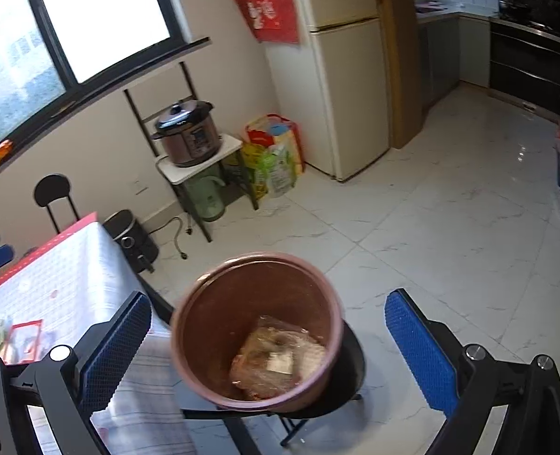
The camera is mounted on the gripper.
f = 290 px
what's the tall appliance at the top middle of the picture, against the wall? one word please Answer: fridge
What's the z-distance of the black stool near x=350, y=372 from the camera? [m] Just the number. Answer: 0.55
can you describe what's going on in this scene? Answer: it's a home interior with pale marble-look floor tiles, seen from above between two dark gripper fingers with blue pads. a brownish basin holding some plastic-wrapped stuff sits in the middle, next to a table with a light checked cloth. further back there's a cooker pot on a chair, some colorful bags on the floor and a pale fridge.
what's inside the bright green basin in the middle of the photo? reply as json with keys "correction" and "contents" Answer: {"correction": "the basin is brownish-pink, not bright green", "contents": "something in clear, crinkly plastic"}
